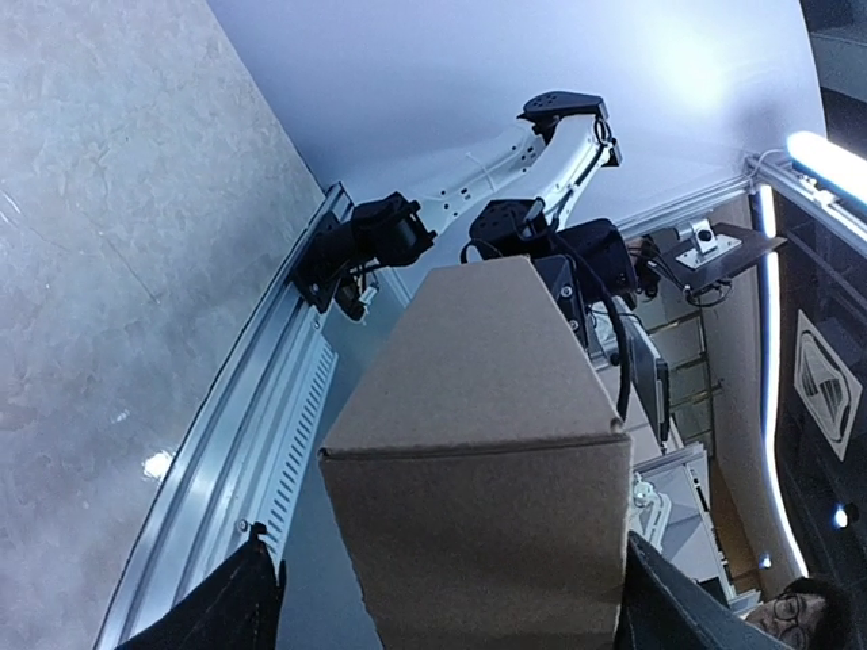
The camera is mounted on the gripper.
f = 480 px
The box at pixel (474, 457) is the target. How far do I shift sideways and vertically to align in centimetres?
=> Right 0.4 cm / up 4.1 cm
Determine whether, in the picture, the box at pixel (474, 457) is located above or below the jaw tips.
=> Above
